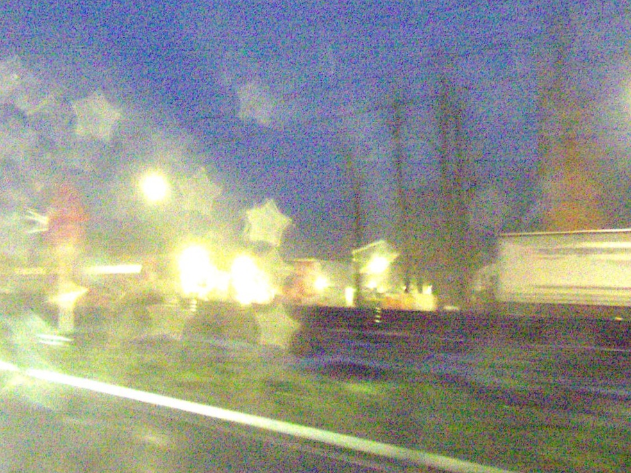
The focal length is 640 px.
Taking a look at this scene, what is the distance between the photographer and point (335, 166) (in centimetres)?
6538

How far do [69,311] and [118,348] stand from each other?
17.2ft

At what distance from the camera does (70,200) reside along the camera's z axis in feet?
36.2

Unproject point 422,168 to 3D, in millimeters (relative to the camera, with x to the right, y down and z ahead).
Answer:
(9263, -5731, 55549)

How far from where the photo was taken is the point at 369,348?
1082 cm

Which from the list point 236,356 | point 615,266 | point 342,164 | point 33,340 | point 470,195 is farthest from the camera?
point 342,164

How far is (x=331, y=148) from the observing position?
65774 millimetres

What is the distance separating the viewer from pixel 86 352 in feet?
33.4

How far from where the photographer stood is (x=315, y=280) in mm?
35404

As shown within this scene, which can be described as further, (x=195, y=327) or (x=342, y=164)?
(x=342, y=164)

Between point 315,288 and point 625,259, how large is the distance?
1563 cm

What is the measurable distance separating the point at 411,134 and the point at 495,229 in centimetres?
2706

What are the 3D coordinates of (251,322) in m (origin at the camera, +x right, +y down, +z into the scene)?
(-1.20, 1.56, 11.94)

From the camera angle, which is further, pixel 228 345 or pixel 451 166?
pixel 451 166

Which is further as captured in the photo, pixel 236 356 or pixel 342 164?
pixel 342 164

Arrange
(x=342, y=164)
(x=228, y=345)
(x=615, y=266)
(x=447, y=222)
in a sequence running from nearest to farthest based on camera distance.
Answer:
(x=228, y=345)
(x=615, y=266)
(x=447, y=222)
(x=342, y=164)

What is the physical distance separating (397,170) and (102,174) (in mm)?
53571

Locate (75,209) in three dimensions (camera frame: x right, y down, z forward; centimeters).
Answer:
(-417, -44, 1107)

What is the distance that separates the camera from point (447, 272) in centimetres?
5393

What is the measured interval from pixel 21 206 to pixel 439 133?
48188mm

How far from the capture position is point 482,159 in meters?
59.7

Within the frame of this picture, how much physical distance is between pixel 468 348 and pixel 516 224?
20.9m

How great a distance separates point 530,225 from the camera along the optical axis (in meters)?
29.3
